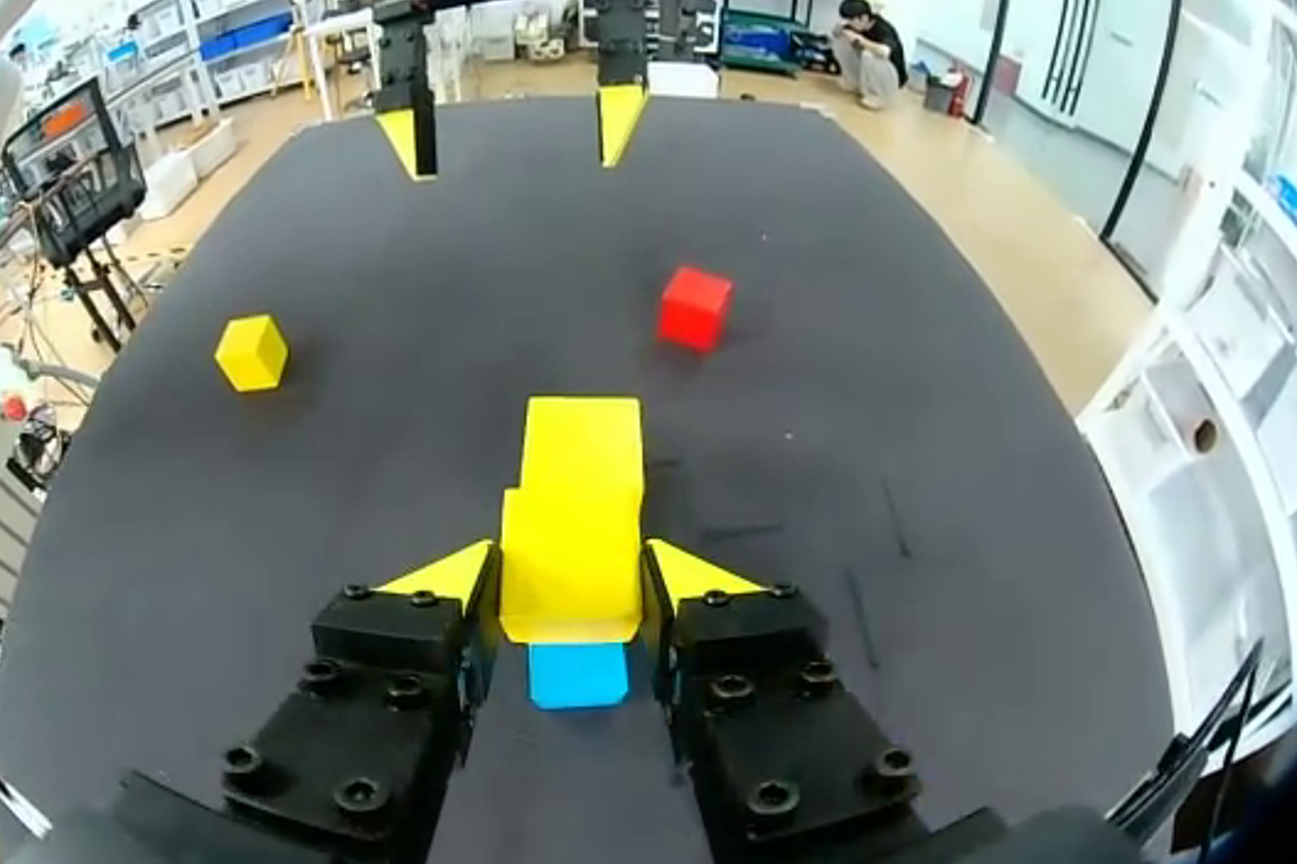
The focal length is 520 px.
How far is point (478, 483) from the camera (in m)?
0.222
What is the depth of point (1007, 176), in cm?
244.5
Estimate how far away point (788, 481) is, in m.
0.220
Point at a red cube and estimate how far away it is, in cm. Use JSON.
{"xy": [697, 296], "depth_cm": 26.4}
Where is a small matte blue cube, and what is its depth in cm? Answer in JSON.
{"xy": [569, 673], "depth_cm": 13.9}
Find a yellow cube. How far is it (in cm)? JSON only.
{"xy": [254, 353], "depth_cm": 23.9}
